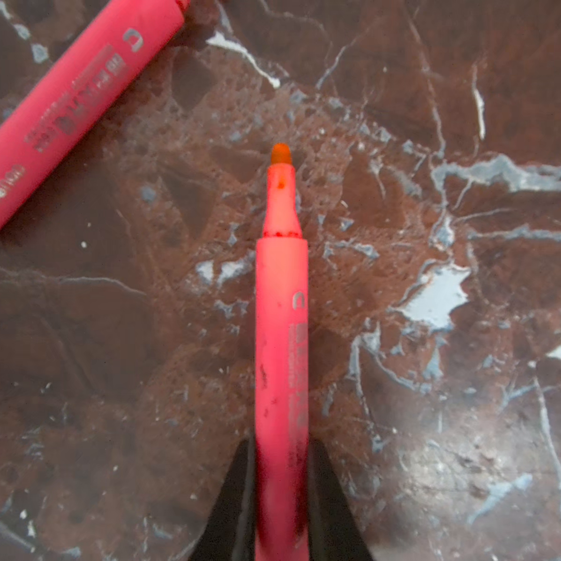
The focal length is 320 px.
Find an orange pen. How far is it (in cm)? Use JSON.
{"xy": [283, 413], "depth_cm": 8.3}
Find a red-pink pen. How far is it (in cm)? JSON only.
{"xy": [133, 26], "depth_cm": 9.0}
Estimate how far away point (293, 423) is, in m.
0.084
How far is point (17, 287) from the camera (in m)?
0.107
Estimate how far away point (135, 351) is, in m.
0.103
